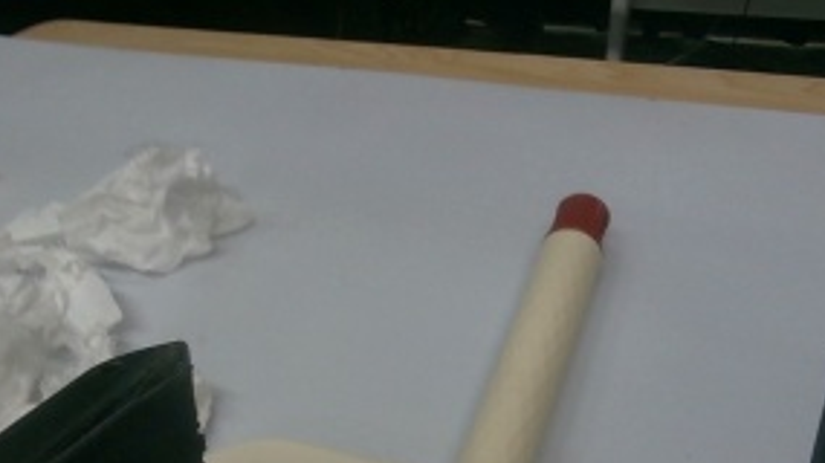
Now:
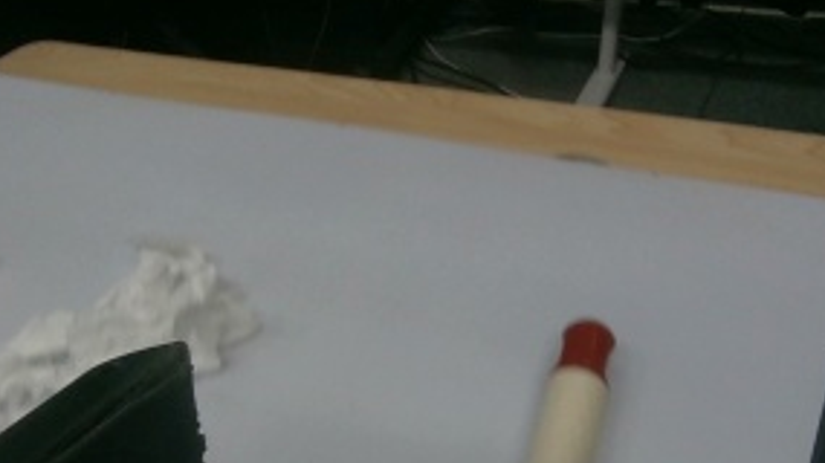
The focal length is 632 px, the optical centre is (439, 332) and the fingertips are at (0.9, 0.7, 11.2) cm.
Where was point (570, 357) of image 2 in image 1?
[564, 222]
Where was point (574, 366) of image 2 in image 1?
[569, 229]
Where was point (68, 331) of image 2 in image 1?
[60, 214]
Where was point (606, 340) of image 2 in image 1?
[601, 211]
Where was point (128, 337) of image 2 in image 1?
[122, 214]
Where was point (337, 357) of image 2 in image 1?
[328, 243]
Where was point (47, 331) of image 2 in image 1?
[41, 219]
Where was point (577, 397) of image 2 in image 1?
[571, 253]
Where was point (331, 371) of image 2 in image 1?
[322, 255]
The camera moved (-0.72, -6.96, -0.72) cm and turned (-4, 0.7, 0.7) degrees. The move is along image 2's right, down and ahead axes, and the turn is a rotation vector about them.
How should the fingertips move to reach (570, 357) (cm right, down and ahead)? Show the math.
In image 1: (564, 222)
Lens distortion: small
Corrected for the turn = (564, 222) rotated by (4, -0.7, -0.7) degrees = (556, 175)
Parallax in y = 175 - 357 = -182 px
Pixels from centre = 175 - 332 = -157 px
Depth = (focal length * move down - pixels from centre * move ahead) / parallax = (632 * (-6.96) - (-157) * (-0.72)) / (-182) = (-4398.72 - 113.04) / (-182) = -4511.76 / (-182) = 24.8 cm
Right of the camera = (x - centre x) * depth / focal length = (570 - 439) * 24.8 / 632 = 5.1 cm
Down from the camera = (y - centre y) * depth / focal length = (357 - 332) * 24.8 / 632 = 1.0 cm
Offset = (right, down, depth) - fingertips = (5.1, 1.0, 24.8) - (0.9, 0.7, 11.2) = (4.2, 0.3, 13.6) cm
Is that point where the fingertips would close? no
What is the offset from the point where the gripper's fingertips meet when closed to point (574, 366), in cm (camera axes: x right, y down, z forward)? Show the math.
In image 1: (569, 229)
Lens distortion: small
Corrected for the turn = (569, 229) rotated by (4, -0.7, -0.7) degrees = (561, 182)
Parallax in y = 182 - 366 = -184 px
Pixels from centre = 182 - 332 = -150 px
Depth = (focal length * move down - pixels from centre * move ahead) / parallax = (632 * (-6.96) - (-150) * (-0.72)) / (-184) = (-4398.72 - 108) / (-184) = -4506.72 / (-184) = 24.5 cm
Right of the camera = (x - centre x) * depth / focal length = (574 - 439) * 24.5 / 632 = 5.2 cm
Down from the camera = (y - centre y) * depth / focal length = (366 - 332) * 24.5 / 632 = 1.3 cm
Offset = (right, down, depth) - fingertips = (5.2, 1.3, 24.5) - (0.9, 0.7, 11.2) = (4.3, 0.6, 13.3) cm
Is that point where the fingertips would close? no
